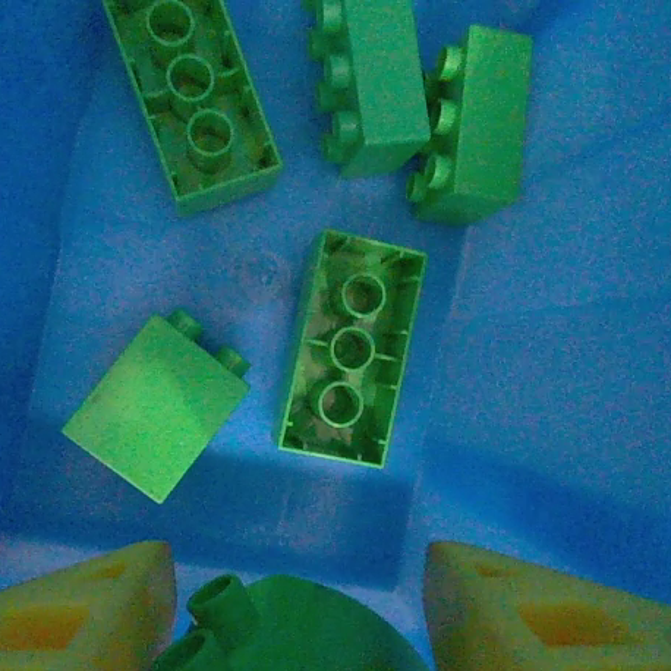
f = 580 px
If a flashlight at the green lego at (x=166, y=396) were aimed straight at the green brick at (x=362, y=282), which way across the photo would its beam point, right or left? Answer: right
A tight bounding box around the green brick at (x=362, y=282) must grow to also include the green lego at (x=166, y=396). Which side edge has to be pushed outward, the right or left one? Answer: left
